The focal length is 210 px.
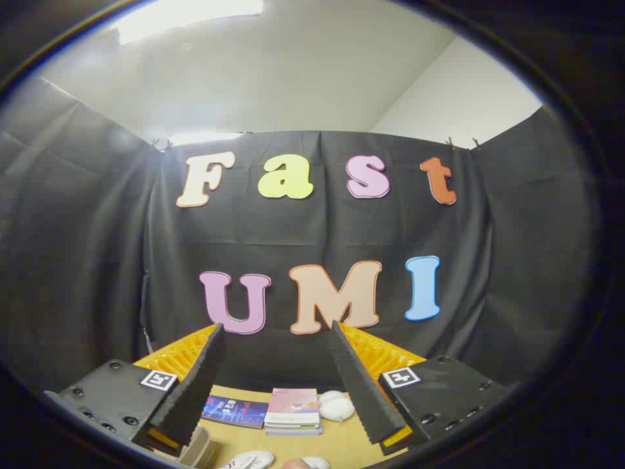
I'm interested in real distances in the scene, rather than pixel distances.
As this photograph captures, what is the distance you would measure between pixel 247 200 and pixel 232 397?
3.224 ft

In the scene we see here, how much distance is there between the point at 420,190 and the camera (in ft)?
2.871

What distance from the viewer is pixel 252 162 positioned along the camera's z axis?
0.962 meters

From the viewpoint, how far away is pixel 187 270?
2.715 feet

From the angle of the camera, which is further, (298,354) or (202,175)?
(202,175)

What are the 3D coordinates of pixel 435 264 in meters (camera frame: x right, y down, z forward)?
(0.530, 0.135, 0.794)

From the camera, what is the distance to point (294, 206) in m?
0.889

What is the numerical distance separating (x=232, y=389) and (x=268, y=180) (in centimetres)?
109.7

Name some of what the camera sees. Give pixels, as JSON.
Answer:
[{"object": "blue book", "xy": [235, 412]}, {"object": "white shoe", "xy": [247, 461]}, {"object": "wooden table", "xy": [346, 442]}]

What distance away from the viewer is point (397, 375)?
0.213 feet

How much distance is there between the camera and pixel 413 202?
2.831 feet

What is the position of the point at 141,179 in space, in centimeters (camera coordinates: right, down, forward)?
(-90.7, -36.3, 84.8)

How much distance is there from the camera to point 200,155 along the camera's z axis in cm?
99.2

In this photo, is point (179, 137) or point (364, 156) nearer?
point (364, 156)

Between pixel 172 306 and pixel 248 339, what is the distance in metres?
0.408

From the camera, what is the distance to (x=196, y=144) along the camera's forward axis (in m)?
1.018

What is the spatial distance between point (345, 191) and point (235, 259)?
0.568 m
